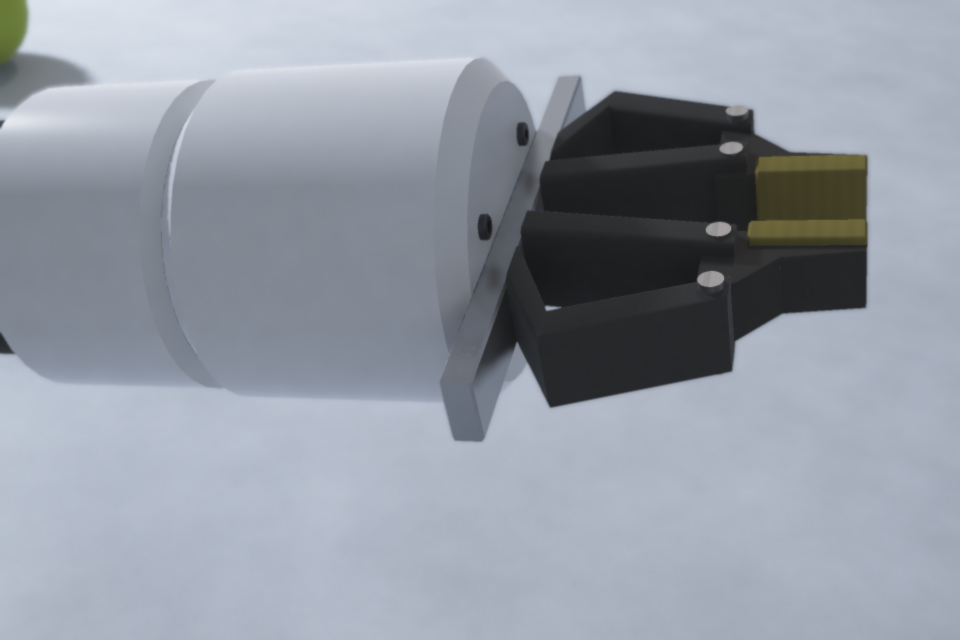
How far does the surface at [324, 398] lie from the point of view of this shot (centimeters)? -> 25.8 centimetres
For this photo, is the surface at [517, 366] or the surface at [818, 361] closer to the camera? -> The surface at [517, 366]
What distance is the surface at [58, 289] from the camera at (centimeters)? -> 24.8 centimetres
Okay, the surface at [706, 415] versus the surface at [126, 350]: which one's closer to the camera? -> The surface at [126, 350]
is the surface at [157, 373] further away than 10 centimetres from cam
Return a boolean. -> True
